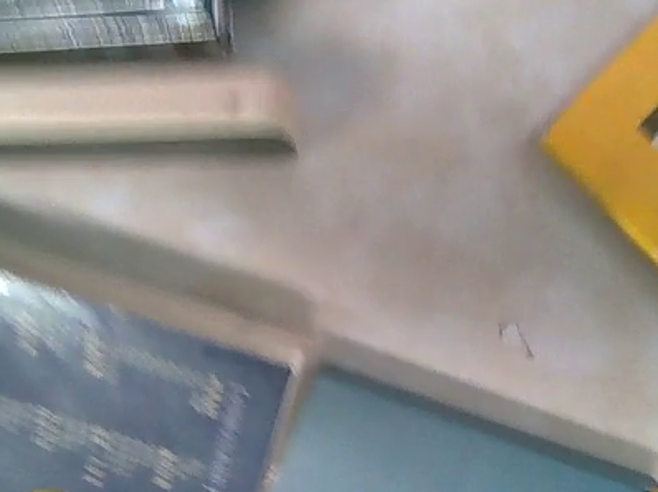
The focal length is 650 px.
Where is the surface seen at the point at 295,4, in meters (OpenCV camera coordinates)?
(-0.008, -0.060, 0.164)

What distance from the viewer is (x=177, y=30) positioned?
14.9cm

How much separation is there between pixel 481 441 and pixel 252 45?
11.6cm

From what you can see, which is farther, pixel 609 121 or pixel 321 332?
pixel 321 332

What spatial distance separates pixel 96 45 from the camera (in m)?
0.152

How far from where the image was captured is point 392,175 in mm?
164

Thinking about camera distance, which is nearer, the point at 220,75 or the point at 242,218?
the point at 220,75

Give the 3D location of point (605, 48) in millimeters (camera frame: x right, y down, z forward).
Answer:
(67, -48, 157)

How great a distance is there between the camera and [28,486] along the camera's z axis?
168 millimetres

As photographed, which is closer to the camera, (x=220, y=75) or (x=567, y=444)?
(x=220, y=75)

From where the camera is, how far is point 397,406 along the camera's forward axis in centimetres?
16.3

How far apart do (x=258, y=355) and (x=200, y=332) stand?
15 millimetres

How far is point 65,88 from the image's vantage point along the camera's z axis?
0.133 metres

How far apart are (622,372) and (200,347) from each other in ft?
0.346

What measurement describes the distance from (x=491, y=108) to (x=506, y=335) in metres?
0.057

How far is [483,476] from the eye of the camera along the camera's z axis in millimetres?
164

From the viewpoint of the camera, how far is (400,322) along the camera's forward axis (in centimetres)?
16.6

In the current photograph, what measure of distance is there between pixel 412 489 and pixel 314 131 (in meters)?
0.096

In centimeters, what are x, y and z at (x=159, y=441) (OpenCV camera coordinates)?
(-4.2, 4.9, 16.1)

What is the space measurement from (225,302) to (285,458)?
0.139 feet

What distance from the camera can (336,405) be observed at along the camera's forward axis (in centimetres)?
16.1
